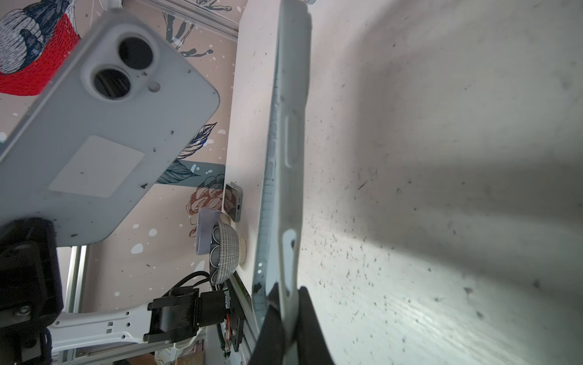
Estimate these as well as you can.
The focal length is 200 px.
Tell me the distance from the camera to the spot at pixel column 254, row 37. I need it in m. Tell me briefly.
0.516 meters.
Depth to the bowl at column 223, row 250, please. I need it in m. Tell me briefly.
About 0.369 meters.
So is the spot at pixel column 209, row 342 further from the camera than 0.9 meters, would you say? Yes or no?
No
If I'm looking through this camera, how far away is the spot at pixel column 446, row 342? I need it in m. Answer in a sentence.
It's 0.109 meters away.
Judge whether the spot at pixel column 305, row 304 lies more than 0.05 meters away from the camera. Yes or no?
Yes
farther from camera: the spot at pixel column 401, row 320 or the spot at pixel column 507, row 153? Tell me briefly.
Farther: the spot at pixel column 401, row 320
